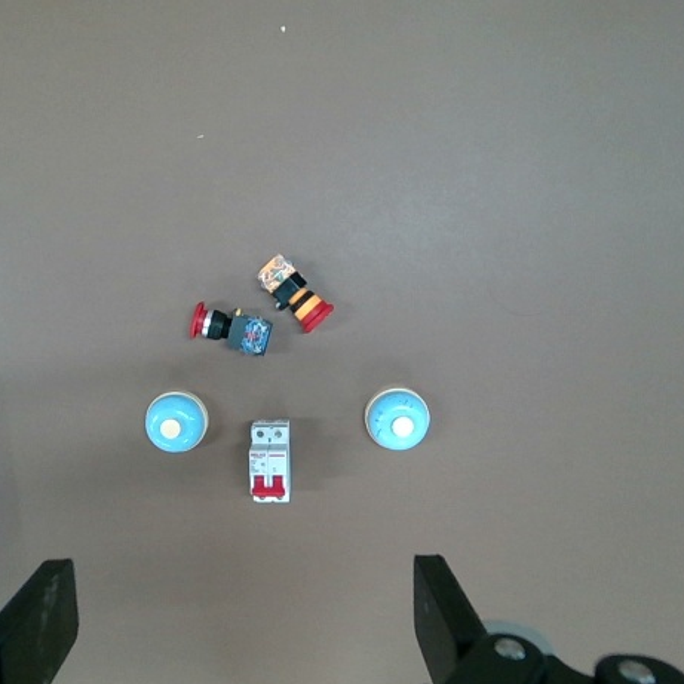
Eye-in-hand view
What lateral correction lines the TCP up with the white breaker near 270,459? 0.4 centimetres right
Give the along-axis distance from the fingertip plane to the white breaker near 270,459. about 37.0 centimetres
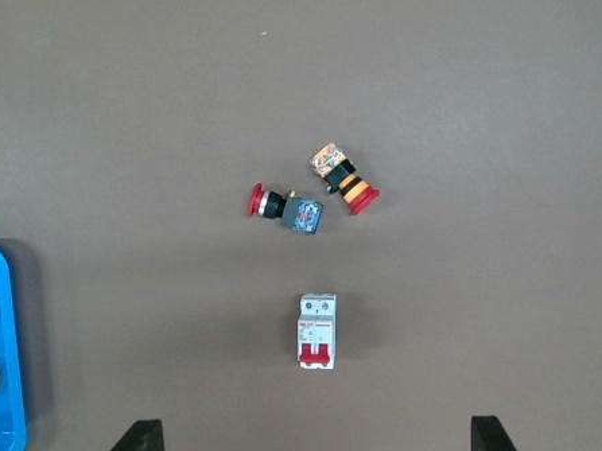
What lateral correction lines the TCP up with the white breaker near 317,323? 2.1 centimetres left
Give the along-axis distance from the fingertip plane to the white breaker near 317,323. about 36.7 centimetres
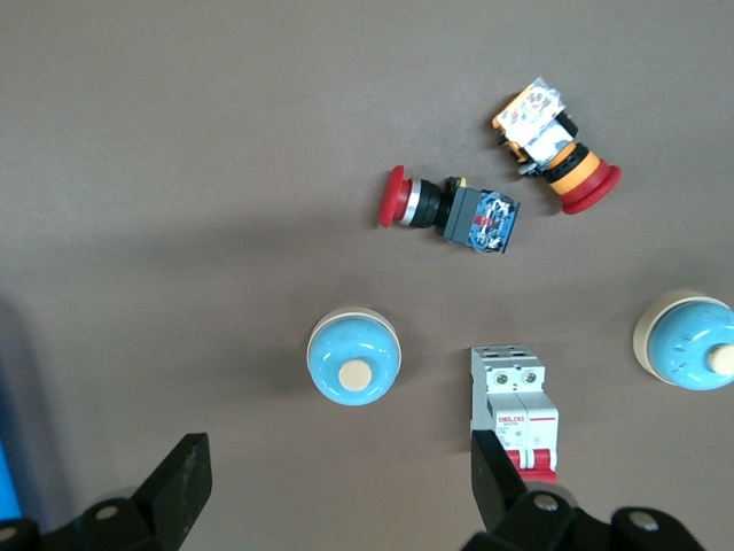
What lateral correction lines the TCP up with the white breaker near 510,404? 9.4 centimetres right
Give the along-axis distance from the fingertip plane to the white breaker near 510,404. about 9.2 centimetres
